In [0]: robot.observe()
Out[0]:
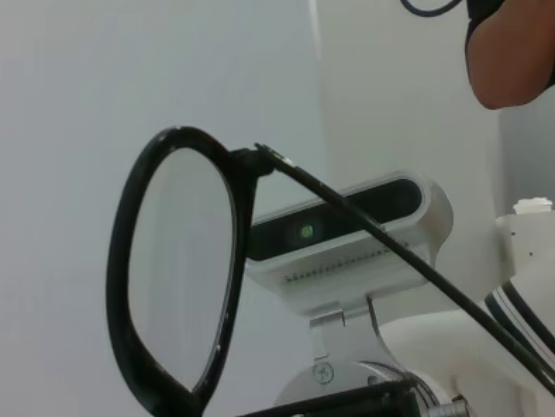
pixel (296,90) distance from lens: 780 millimeters
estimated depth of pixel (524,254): 1916 millimeters
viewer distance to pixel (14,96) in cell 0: 813 millimeters
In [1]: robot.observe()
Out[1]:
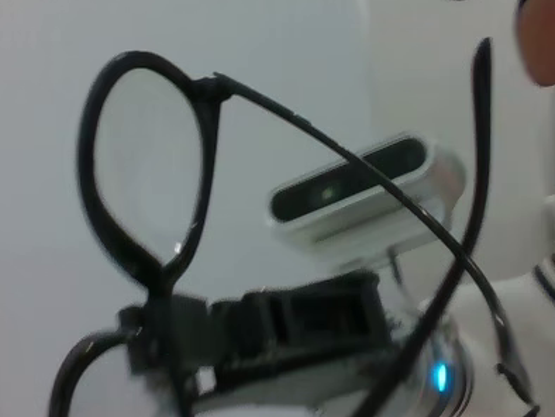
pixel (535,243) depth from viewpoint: 1942 millimeters
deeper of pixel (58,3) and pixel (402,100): pixel (402,100)
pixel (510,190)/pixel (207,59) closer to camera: pixel (207,59)
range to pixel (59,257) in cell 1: 827 millimeters
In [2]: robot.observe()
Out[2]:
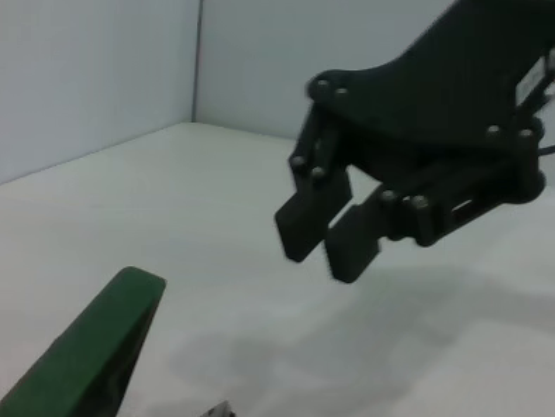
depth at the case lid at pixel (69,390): 235 millimeters
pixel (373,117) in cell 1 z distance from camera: 783 millimeters
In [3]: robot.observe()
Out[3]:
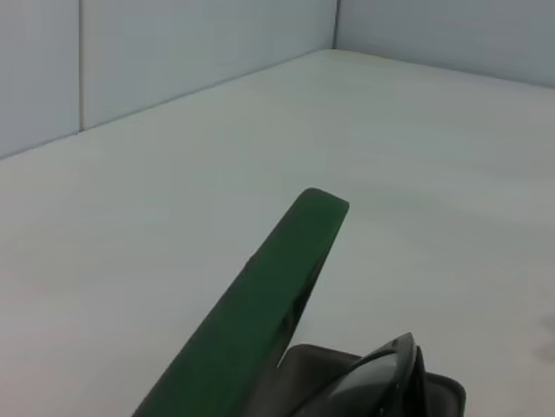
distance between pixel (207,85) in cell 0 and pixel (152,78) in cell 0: 53 millimeters
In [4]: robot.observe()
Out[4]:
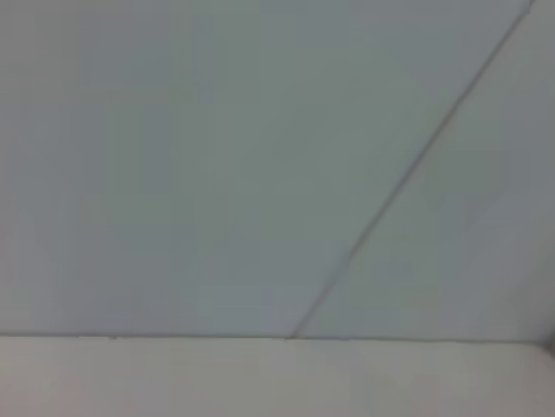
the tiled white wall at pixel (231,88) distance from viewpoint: 377 millimeters
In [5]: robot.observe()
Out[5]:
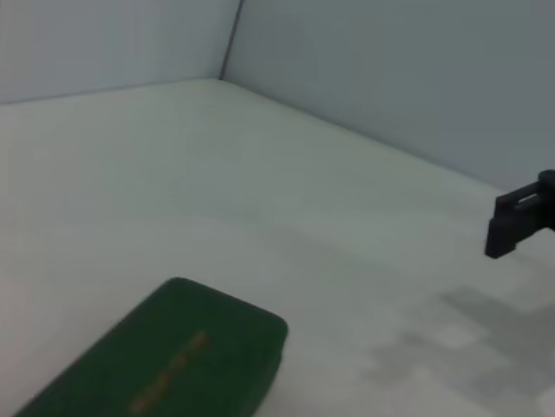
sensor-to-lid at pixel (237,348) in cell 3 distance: 204 millimeters
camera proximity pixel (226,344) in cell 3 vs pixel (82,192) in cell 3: pixel (226,344) in cell 3
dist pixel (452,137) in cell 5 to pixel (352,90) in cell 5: 120 millimeters
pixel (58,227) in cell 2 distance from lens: 566 millimeters
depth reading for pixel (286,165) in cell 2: 778 millimeters
